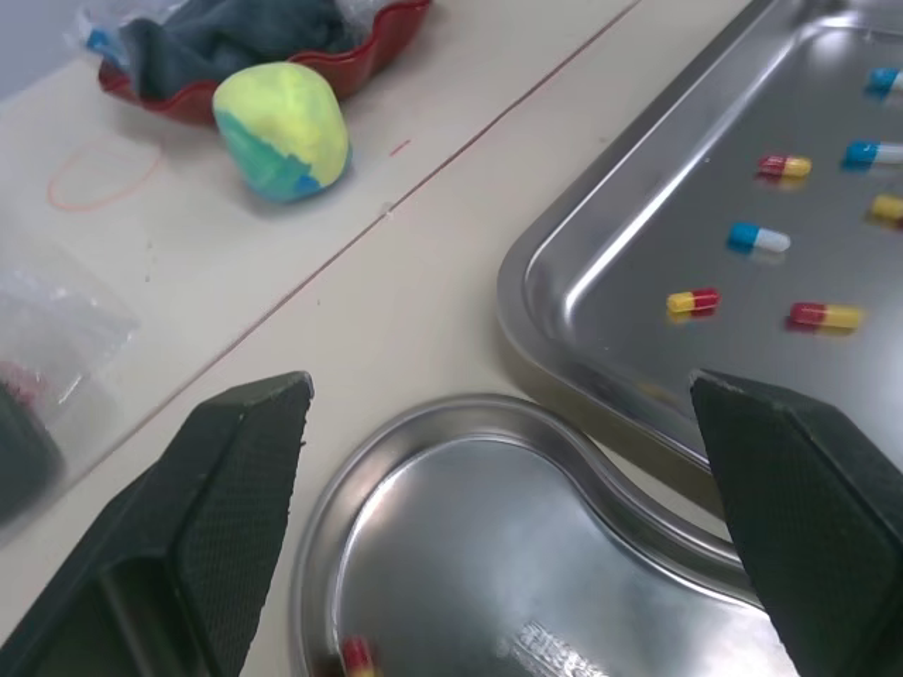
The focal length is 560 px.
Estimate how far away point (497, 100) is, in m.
0.324
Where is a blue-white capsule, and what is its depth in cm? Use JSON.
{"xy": [751, 236], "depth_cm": 22.7}
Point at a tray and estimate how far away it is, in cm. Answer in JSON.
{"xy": [477, 542], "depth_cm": 18.3}
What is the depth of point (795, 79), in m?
0.282
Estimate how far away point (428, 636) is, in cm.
17.0
